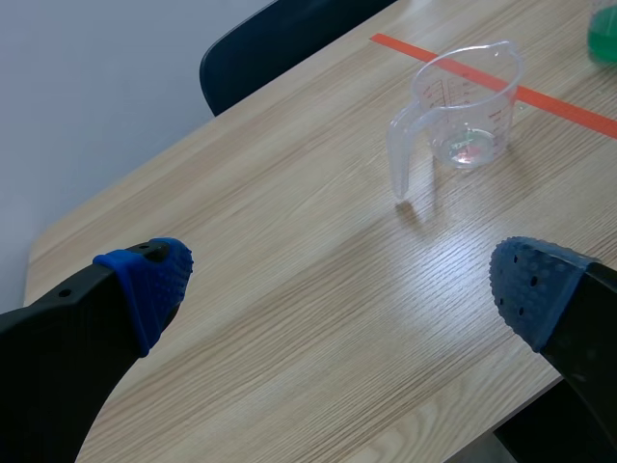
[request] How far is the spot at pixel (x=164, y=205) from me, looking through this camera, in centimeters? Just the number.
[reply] 53.7
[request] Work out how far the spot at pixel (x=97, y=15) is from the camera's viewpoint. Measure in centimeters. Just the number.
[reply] 77.8
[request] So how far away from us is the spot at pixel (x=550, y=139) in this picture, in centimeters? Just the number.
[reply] 36.5
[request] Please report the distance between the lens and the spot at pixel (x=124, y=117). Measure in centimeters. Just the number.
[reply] 81.1
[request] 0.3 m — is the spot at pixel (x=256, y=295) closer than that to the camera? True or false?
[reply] False
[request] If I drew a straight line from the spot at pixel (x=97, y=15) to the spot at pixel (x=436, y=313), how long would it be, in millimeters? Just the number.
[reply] 894
